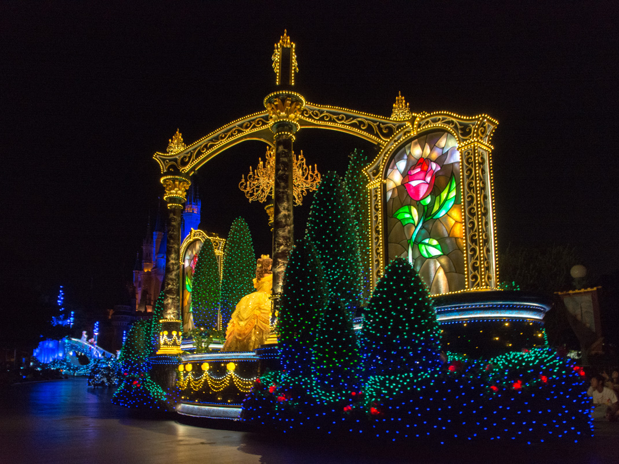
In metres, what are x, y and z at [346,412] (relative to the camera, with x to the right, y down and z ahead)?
(0.66, 3.21, 9.04)

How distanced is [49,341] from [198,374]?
66834mm

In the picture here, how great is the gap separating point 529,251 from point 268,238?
45.3ft

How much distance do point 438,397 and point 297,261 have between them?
4230mm

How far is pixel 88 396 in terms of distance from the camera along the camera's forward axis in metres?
23.3

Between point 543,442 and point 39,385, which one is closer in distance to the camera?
point 543,442

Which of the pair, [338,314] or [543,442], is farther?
[338,314]

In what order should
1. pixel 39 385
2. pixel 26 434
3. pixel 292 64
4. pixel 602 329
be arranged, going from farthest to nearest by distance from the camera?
pixel 39 385 > pixel 602 329 > pixel 292 64 > pixel 26 434

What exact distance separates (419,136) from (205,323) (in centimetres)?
931

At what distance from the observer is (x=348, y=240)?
12.1 metres

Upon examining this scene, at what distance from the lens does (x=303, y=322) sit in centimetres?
1061

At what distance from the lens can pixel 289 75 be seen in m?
14.1

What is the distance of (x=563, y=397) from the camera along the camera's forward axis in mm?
8116

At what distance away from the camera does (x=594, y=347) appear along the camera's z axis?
18.6 meters

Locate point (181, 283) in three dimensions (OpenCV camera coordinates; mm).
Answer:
(-4681, 1902, 18638)

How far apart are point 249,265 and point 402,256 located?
6.75 meters

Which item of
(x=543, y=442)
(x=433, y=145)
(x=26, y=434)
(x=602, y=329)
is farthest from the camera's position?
(x=602, y=329)

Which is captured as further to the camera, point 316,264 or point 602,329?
point 602,329

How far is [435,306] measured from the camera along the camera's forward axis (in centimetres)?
997

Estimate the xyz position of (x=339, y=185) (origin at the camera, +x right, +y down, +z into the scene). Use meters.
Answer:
(0.73, -1.13, 12.27)

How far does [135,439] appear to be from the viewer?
9.27 metres

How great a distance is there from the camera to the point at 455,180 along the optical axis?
36.6 ft

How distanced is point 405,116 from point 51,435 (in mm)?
11013
